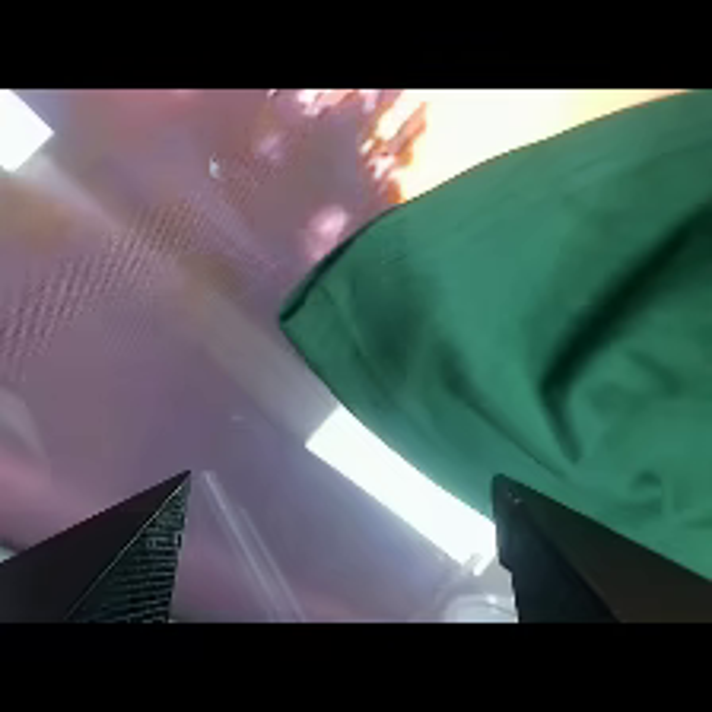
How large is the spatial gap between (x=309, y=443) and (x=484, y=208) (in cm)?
9.2

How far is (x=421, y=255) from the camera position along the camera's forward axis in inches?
9.10

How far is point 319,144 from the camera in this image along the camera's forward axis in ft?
0.66

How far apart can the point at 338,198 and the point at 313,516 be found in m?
0.11

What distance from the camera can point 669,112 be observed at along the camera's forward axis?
9.79 inches

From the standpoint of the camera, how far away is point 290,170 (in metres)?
0.20

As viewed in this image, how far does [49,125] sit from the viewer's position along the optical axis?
171 millimetres

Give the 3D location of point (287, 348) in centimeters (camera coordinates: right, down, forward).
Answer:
(-1.3, -0.6, 22.7)

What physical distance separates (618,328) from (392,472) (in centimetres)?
9.5

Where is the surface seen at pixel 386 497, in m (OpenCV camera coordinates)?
(0.020, 0.047, 0.276)

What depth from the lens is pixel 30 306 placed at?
0.616 feet

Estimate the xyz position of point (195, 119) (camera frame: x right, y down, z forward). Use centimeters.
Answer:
(-3.3, -6.0, 18.5)

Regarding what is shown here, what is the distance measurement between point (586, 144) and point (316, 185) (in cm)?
9.3

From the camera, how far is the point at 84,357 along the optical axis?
200mm

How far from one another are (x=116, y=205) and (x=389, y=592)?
0.621 feet

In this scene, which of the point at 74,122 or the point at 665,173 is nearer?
the point at 74,122

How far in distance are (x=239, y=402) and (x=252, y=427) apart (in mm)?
11

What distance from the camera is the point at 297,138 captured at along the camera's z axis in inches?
7.82

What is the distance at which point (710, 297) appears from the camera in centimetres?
27.8

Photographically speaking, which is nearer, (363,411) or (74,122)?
(74,122)

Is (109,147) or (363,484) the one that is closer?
(109,147)
